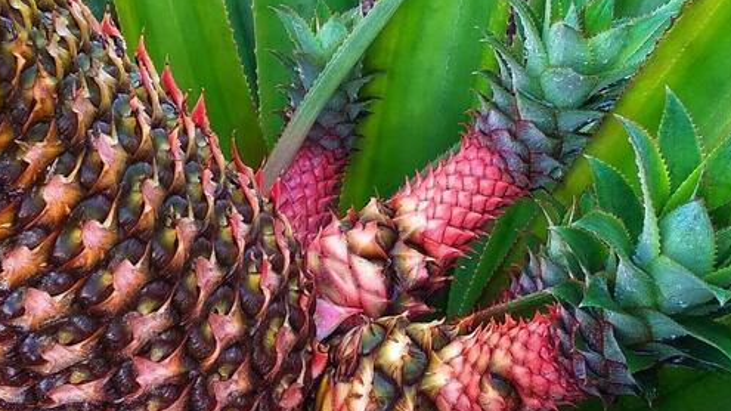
- From where this photo was taken, how far away is the pineapple crown located at 683,249? No need to be exact. Spell it out.
- forty-five centimetres
- From where this photo was taken, how far away is the small pineapple sucker located at 491,151? No need to be exact. Spell it out.
- fifty-three centimetres
- From where this photo was taken, how far away is the spot at pixel 141,173? No need to be exact. Spell it out.
- forty-four centimetres
